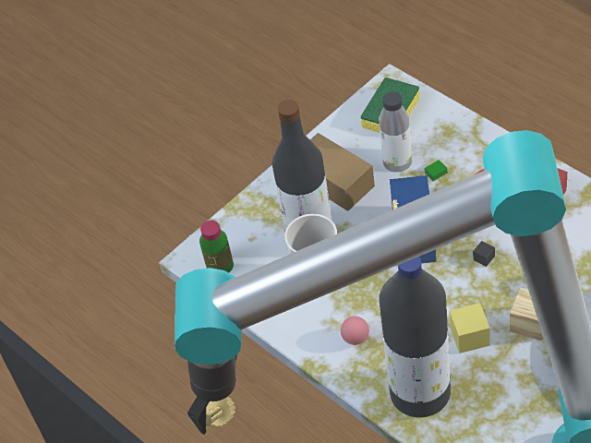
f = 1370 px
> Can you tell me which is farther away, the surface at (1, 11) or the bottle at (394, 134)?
The surface at (1, 11)
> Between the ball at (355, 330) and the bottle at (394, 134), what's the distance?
35 centimeters
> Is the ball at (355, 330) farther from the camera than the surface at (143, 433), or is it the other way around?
The surface at (143, 433)
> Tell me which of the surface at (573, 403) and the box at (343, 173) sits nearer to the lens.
The surface at (573, 403)
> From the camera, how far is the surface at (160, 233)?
339 centimeters
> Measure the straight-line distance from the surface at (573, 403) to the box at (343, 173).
62 centimeters
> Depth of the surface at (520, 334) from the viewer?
202 centimeters
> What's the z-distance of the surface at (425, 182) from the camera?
212 centimeters
